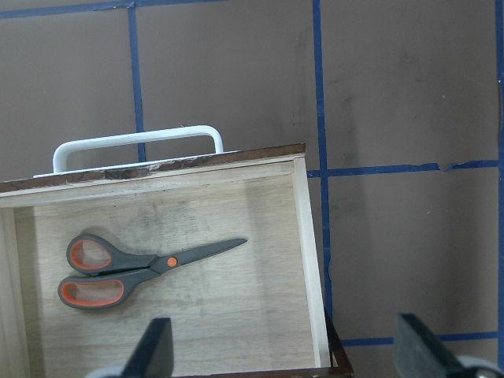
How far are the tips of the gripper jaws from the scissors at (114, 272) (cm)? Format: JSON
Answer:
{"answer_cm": 27.3}
